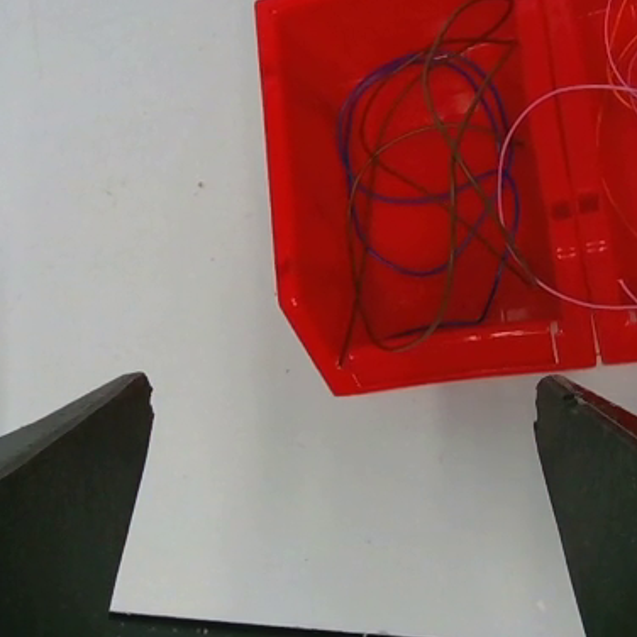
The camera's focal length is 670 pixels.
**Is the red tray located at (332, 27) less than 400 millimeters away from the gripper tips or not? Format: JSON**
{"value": true}

